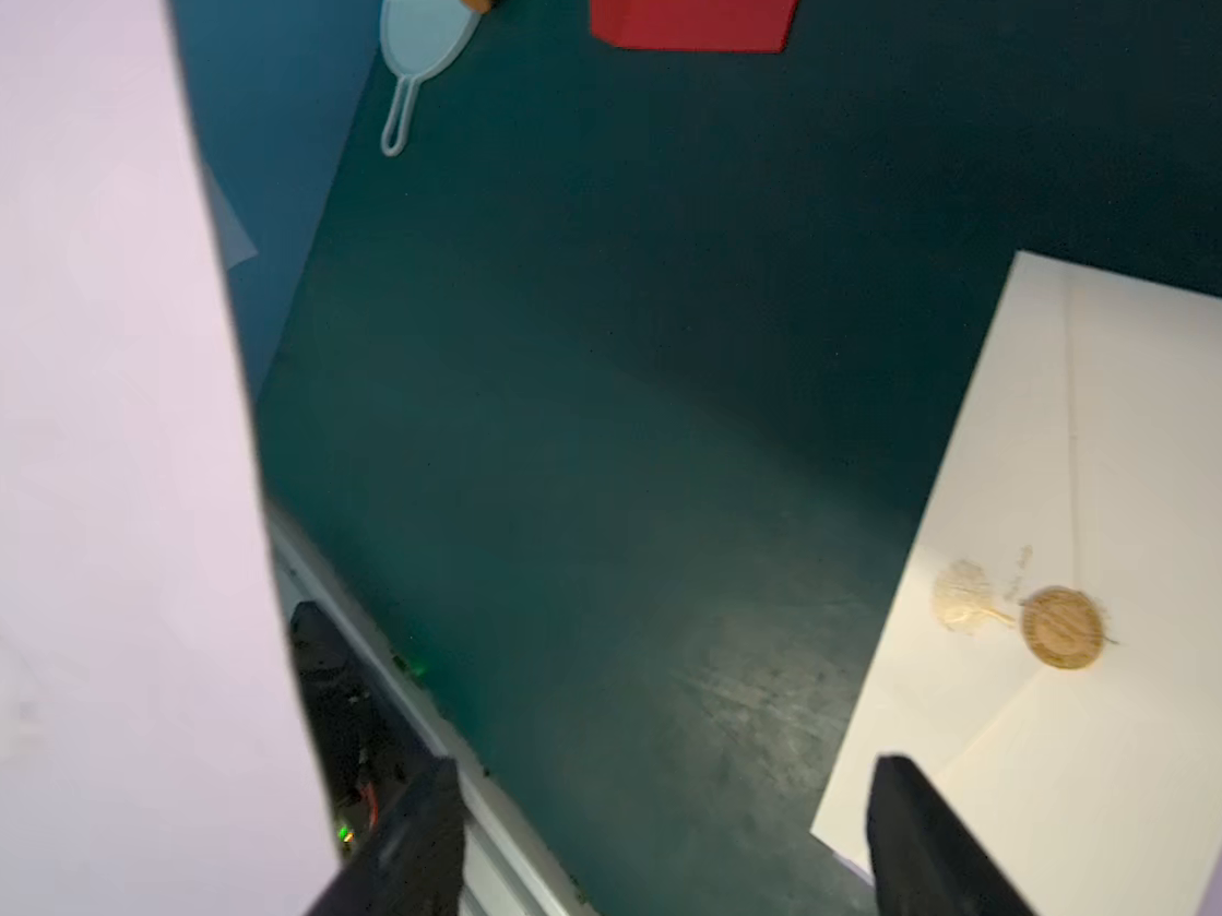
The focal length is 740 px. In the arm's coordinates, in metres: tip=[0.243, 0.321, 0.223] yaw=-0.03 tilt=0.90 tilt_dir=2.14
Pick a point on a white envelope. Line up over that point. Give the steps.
White envelope: pixel (1169, 433)
Where the gripper would land: (993, 666)
Error right in the picture ≈ 0.061 m
Error up in the picture ≈ 0.073 m
Picture right, in the arm's axes = (cos(yaw), sin(yaw)) = (cos(-0.03), sin(-0.03)) = (1.000, -0.030)
Picture up, in the arm's axes = (-sin(yaw), cos(yaw)) = (0.030, 1.000)
Move = error right × picture right + error up × picture up = 0.061 × (1.000, -0.030) + 0.073 × (0.030, 1.000) = (0.063, 0.071) m
New position = tip + move = (0.243, 0.321) + (0.063, 0.071) = (0.306, 0.392) m
Length of the move = √(0.063² + 0.071²) = 0.095 m
Lined up already (within 0.02 m)? 0.095 ≥ 0.02, so no
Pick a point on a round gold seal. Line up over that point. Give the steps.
Round gold seal: pixel (1059, 619)
Where the gripper would land: (993, 666)
Error right in the picture ≈ 0.023 m
Error up in the picture ≈ 0.017 m
Picture right, in the arm's axes = (cos(yaw), sin(yaw)) = (cos(-0.03), sin(-0.03)) = (1.000, -0.030)
Picture up, in the arm's axes = (-sin(yaw), cos(yaw)) = (0.030, 1.000)
Move = error right × picture right + error up × picture up = 0.023 × (1.000, -0.030) + 0.017 × (0.030, 1.000) = (0.024, 0.016) m
New position = tip + move = (0.243, 0.321) + (0.024, 0.016) = (0.267, 0.337) m
Length of the move = √(0.024² + 0.016²) = 0.029 m
Lined up already (within 0.02 m)? 0.029 ≥ 0.02, so no
